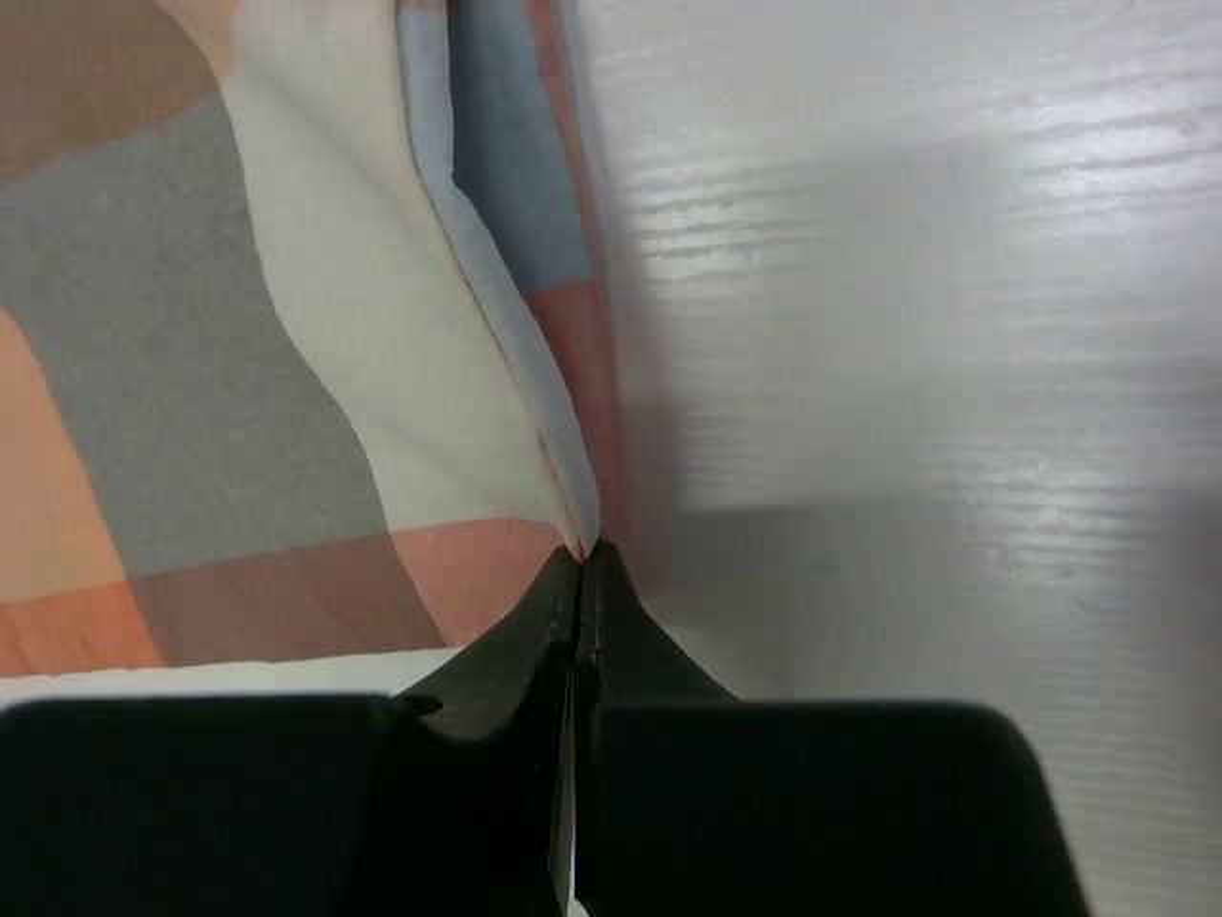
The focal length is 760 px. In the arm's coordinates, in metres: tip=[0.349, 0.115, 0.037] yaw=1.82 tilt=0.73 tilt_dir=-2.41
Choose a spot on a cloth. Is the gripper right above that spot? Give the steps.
Cloth: at (230, 344)
Spot straight below the gripper: (607, 545)
Gap right in the picture ≈ -0.096 m
Gap up in the picture ≈ 0.040 m
Picture right, in the arm's axes = (cos(yaw), sin(yaw)) = (cos(1.82), sin(1.82)) = (-0.247, 0.969)
Picture up, in the arm's axes = (-sin(yaw), cos(yaw)) = (-0.969, -0.247)
Move = gap right × picture right + gap up × picture up = -0.096 × (-0.247, 0.969) + 0.040 × (-0.969, -0.247) = (-0.015, -0.103) m
New position = tip + move = (0.349, 0.115) + (-0.015, -0.103) = (0.334, 0.012) m
Distance to move = √((-0.015)² + (-0.103)²) = 0.104 m
Lined up (within 0.02 m)? 0.104 ≥ 0.02, so no
